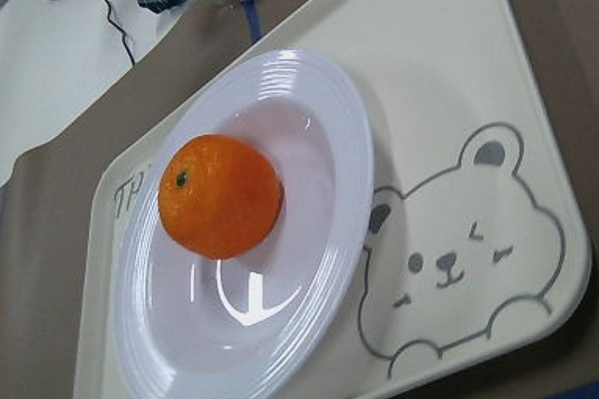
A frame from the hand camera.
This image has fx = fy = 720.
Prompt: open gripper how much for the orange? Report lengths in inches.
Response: About 2.8 inches, judging by the image.

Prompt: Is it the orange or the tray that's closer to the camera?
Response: The tray is nearer.

